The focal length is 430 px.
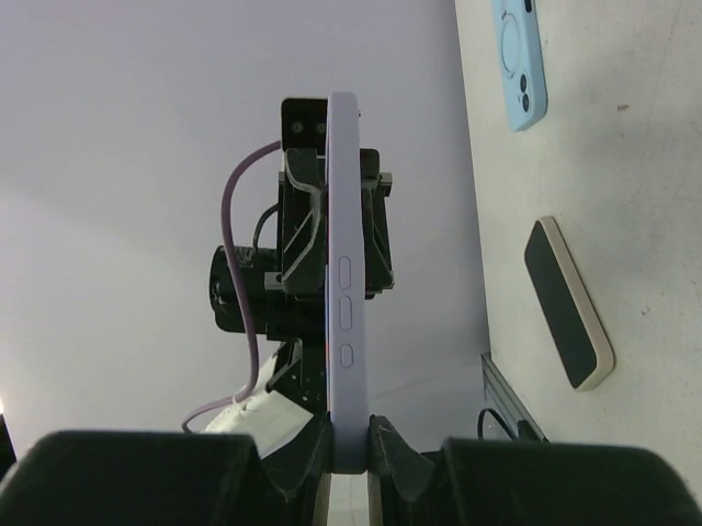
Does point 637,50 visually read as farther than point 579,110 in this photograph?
No

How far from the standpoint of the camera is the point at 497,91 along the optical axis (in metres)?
0.459

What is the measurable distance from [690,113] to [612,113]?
6.4cm

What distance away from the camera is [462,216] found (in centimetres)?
61.7

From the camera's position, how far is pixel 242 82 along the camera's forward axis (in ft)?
1.931

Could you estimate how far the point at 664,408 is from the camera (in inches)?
10.18

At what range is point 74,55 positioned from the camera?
0.587 m

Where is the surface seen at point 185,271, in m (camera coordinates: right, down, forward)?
(-0.243, 0.014, 0.643)

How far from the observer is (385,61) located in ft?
1.923

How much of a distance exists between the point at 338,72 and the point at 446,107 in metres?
0.156

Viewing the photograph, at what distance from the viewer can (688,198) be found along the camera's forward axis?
0.213 metres

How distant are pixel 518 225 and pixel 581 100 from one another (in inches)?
7.20

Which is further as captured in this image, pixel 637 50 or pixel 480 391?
pixel 480 391

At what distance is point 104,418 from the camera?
700mm

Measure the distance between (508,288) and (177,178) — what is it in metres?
0.480

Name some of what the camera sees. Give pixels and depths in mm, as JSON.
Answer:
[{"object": "light blue case", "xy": [518, 60], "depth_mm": 374}]

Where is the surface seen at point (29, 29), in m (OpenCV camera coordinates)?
(-0.435, -0.317, 0.582)

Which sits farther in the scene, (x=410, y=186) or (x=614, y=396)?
(x=410, y=186)
